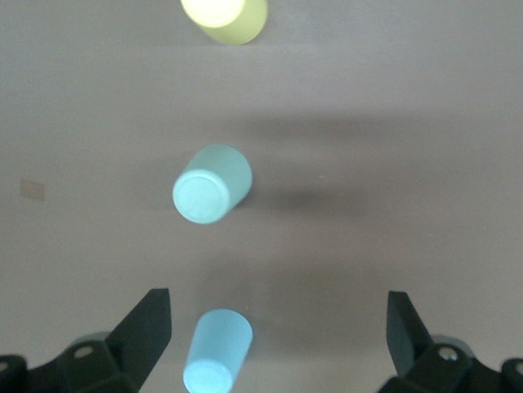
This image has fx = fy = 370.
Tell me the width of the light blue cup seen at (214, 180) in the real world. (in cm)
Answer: Approx. 6.4 centimetres
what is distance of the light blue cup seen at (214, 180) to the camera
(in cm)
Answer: Approx. 35.3 centimetres
